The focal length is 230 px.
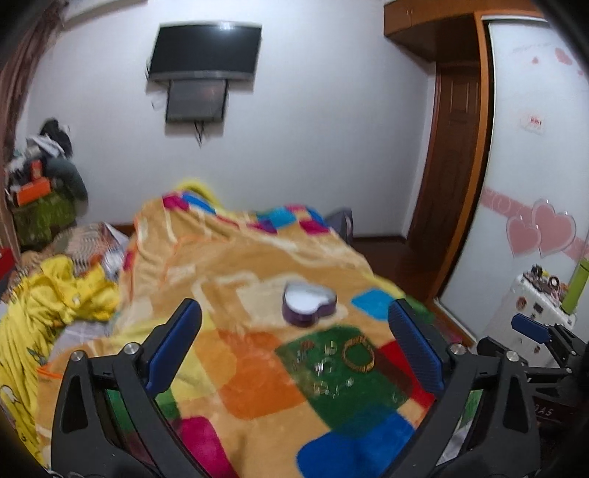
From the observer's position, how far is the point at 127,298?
44.7 cm

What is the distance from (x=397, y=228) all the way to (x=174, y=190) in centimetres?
217.5

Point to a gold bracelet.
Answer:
(358,356)

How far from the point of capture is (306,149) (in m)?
1.617

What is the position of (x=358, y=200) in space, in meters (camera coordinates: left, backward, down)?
(-0.567, -1.968, -0.326)

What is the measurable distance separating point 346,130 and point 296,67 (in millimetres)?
644

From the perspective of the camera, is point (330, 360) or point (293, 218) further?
point (293, 218)

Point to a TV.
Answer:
(206, 50)

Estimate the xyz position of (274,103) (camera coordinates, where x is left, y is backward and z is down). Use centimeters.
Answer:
(14.6, -139.1, -93.7)

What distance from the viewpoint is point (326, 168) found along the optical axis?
5.695 feet

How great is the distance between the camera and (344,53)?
1333mm

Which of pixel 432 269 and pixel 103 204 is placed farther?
pixel 432 269

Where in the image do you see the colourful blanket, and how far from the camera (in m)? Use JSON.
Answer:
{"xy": [258, 368], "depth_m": 0.240}

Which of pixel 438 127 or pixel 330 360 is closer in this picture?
pixel 330 360

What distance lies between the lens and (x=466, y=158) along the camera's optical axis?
1.441 m

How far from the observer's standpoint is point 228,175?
1516 mm

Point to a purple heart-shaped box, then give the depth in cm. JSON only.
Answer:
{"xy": [308, 303], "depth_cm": 39.2}

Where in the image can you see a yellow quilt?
(48, 305)

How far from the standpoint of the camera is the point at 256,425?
6.87 inches

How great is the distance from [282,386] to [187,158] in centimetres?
152.7

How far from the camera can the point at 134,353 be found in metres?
0.061

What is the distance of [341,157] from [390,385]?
1.731 meters
